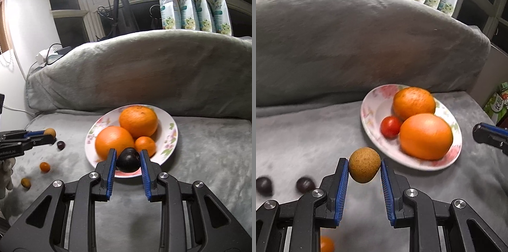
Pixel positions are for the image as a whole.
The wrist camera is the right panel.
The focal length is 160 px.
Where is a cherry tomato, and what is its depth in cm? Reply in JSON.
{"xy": [390, 126], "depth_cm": 22.7}
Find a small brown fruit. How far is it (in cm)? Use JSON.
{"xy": [364, 168], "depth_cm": 11.2}
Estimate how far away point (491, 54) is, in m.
0.37
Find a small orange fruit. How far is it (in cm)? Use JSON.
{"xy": [326, 247], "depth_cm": 11.5}
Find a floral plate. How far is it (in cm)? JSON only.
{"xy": [372, 115], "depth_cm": 24.2}
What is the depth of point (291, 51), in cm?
17.1
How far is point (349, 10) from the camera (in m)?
0.16
